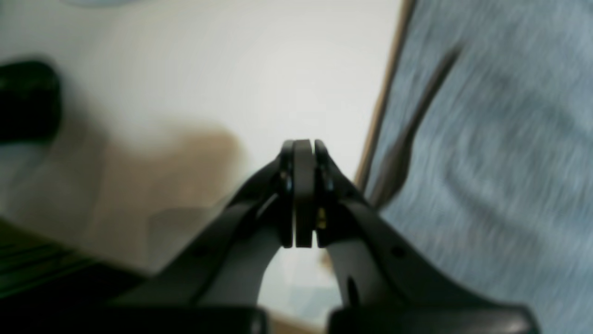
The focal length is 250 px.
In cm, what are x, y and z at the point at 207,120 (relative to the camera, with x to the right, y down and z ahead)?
(-6.8, -3.6, 18.3)

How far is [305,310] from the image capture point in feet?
0.551

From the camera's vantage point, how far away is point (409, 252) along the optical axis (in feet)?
0.206

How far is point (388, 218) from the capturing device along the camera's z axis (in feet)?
0.543

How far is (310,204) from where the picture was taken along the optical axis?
9.6cm

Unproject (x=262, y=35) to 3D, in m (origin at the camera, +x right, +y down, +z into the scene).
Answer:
(-0.028, -0.096, 0.179)

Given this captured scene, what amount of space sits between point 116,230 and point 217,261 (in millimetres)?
176

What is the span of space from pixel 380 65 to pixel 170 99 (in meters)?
0.153

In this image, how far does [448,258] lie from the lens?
161mm

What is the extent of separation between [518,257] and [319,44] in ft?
0.615

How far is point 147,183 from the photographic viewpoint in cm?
18.7

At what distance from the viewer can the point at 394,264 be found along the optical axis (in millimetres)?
59

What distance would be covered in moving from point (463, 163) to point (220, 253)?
15.7cm

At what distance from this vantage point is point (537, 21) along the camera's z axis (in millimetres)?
155

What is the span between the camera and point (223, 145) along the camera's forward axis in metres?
0.180

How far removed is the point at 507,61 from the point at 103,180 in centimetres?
29.4

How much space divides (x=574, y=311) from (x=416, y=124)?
0.496 ft

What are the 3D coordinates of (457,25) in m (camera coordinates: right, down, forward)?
(0.101, -0.094, 0.162)
